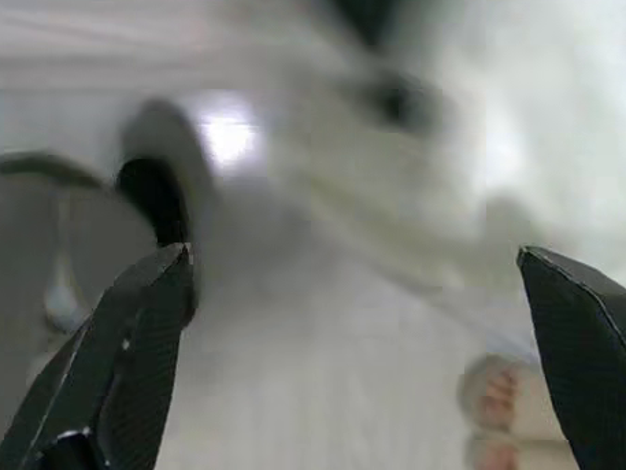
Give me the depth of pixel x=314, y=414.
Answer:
672 mm
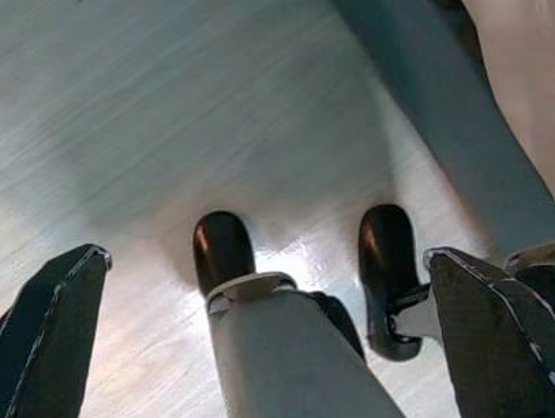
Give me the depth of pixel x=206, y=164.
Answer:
672 mm
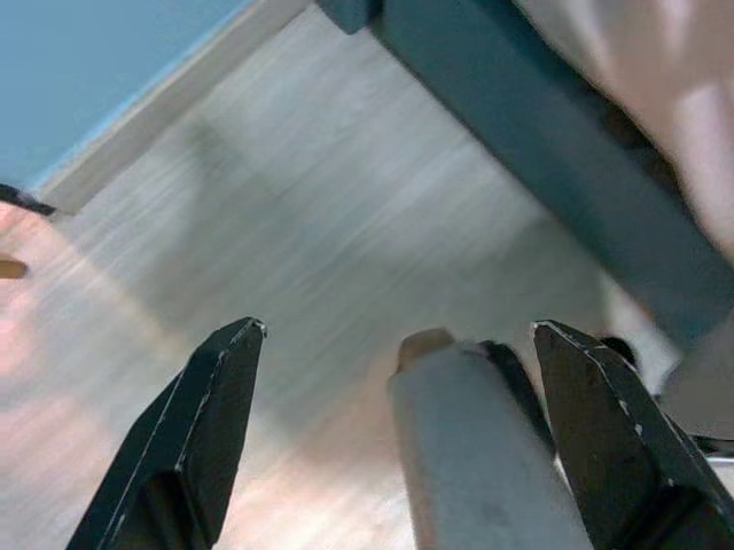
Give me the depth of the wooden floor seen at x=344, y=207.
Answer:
631 mm
